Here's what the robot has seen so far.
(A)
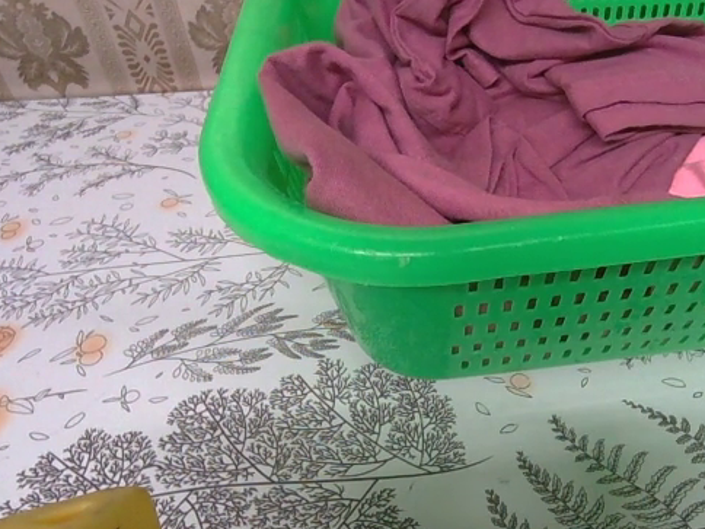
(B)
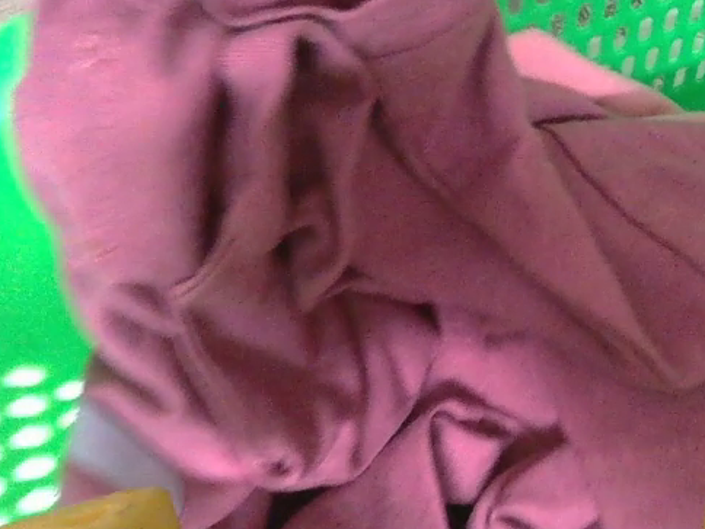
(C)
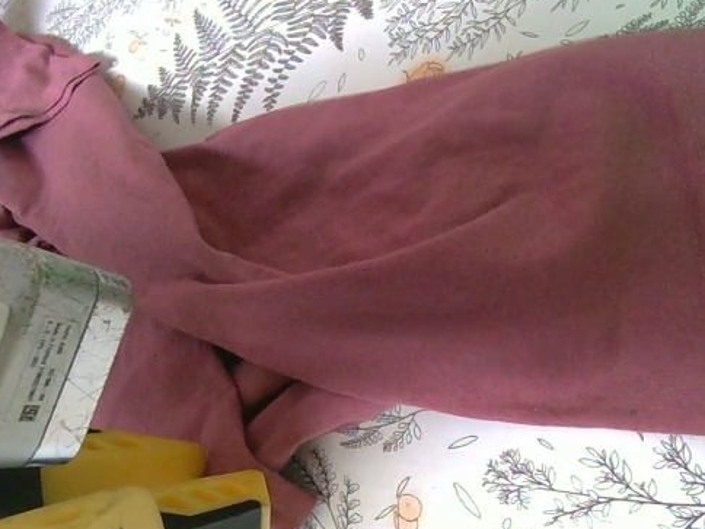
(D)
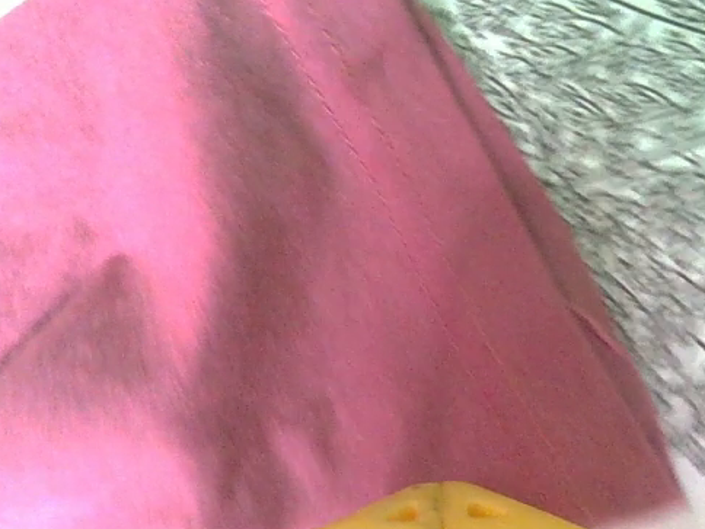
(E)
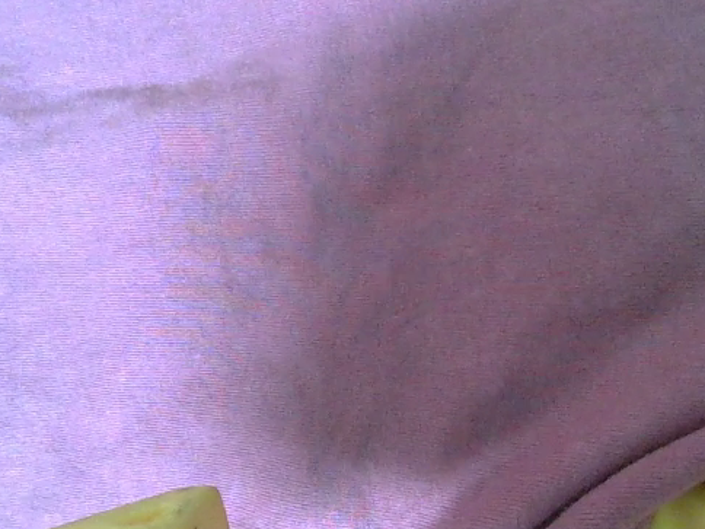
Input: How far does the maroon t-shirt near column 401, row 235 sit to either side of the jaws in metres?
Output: 0.007 m left
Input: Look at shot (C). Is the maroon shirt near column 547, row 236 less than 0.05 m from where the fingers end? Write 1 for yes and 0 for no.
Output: 0
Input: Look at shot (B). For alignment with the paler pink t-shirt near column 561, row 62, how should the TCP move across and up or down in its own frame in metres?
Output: 0.031 m right and 0.064 m up
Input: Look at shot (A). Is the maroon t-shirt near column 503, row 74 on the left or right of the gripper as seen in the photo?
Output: right
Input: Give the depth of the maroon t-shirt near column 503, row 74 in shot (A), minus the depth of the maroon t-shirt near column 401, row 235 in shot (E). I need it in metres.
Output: 0.183 m
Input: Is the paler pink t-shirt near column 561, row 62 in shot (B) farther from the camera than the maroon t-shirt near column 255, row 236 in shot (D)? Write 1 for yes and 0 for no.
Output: 1
